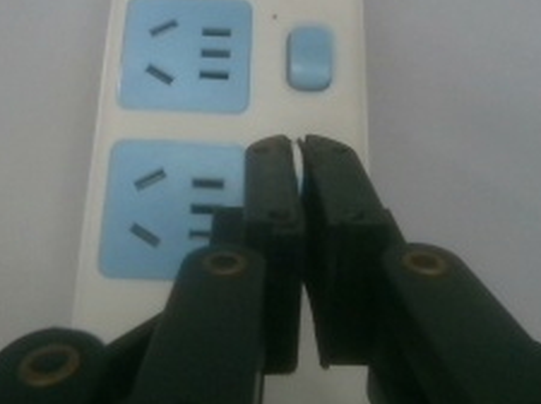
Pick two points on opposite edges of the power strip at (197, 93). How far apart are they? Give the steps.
Physical span ≈ 6.9 cm
Edges: (103, 82), (363, 115)
Span in the image = √((363 - 103)² + (115 - 82)²) = 262 px
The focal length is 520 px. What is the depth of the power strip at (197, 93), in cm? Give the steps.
Distance = focal length × physical span / span in the image = 520 × 6.9 / 262 = 13.7 cm
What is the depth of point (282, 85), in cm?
13.9
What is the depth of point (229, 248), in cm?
7.5
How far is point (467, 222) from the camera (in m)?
0.159
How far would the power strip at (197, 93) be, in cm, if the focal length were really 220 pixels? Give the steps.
Distance = focal length × physical span / span in the image = 220 × 6.9 / 262 = 5.8 cm
